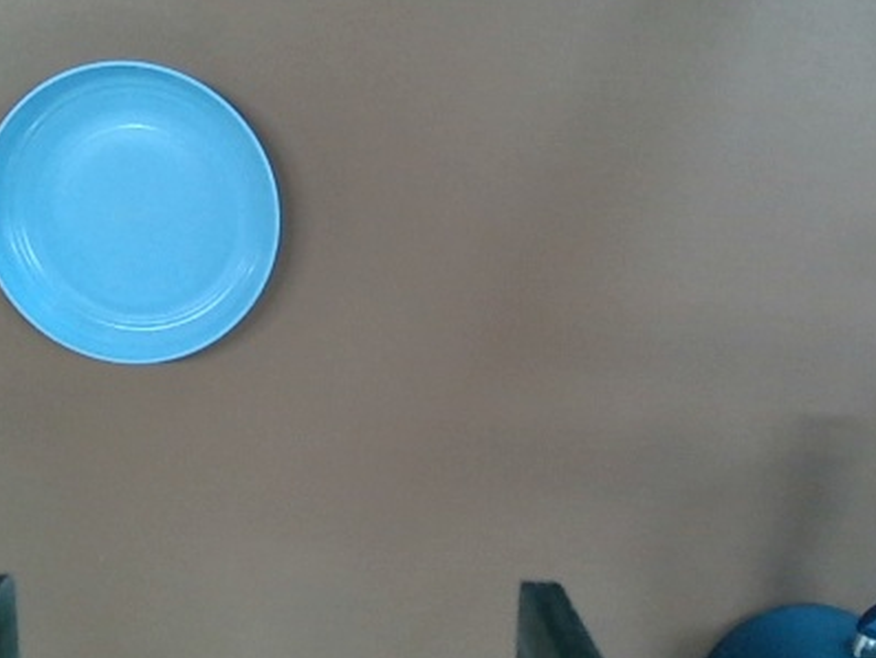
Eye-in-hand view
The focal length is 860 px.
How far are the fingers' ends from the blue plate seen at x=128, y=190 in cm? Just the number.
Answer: 44.9
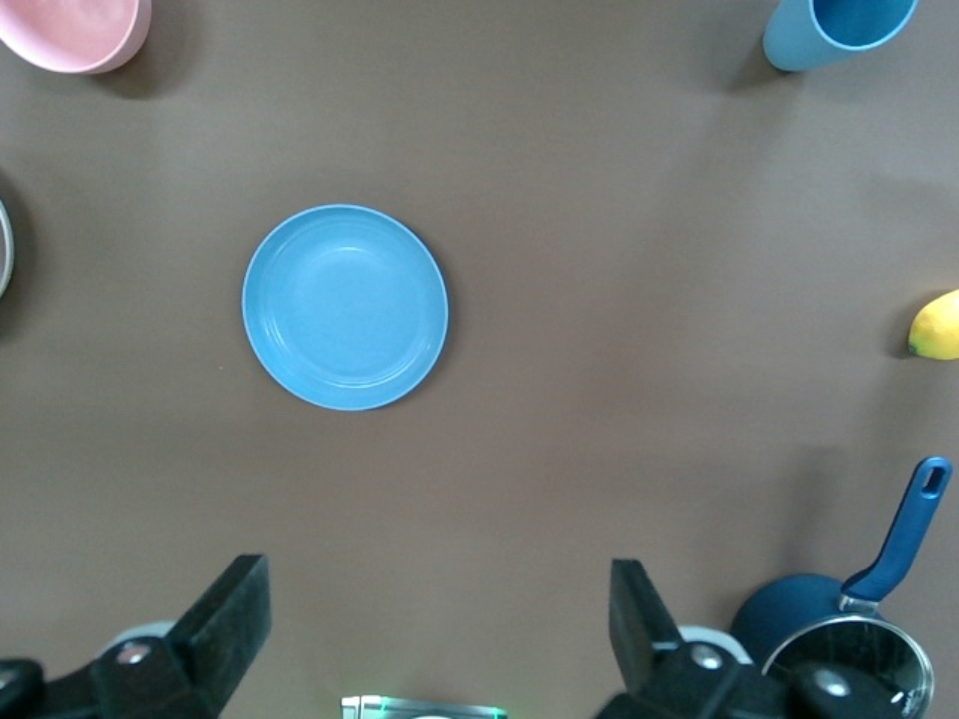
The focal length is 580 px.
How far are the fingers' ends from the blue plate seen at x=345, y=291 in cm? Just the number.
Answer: 44.9
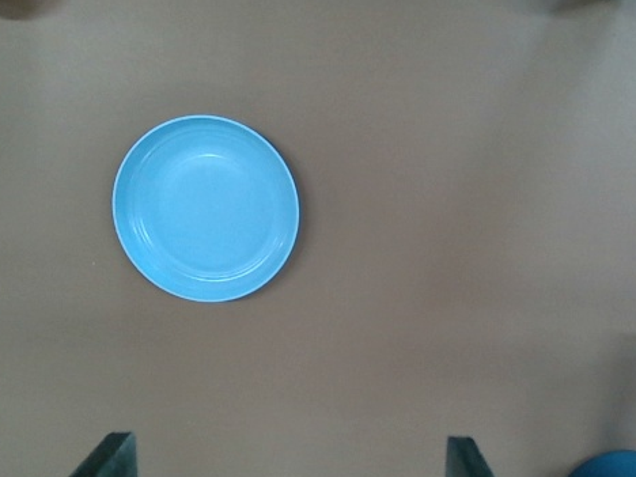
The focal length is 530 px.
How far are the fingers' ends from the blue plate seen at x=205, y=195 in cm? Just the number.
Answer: 44.9
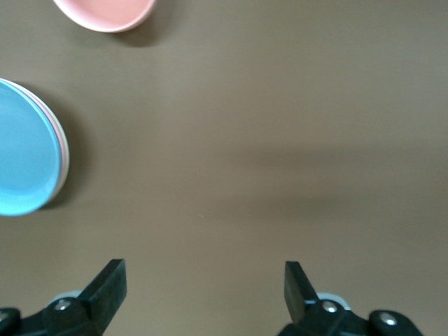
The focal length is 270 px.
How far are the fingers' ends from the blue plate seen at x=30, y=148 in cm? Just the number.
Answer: 35.8
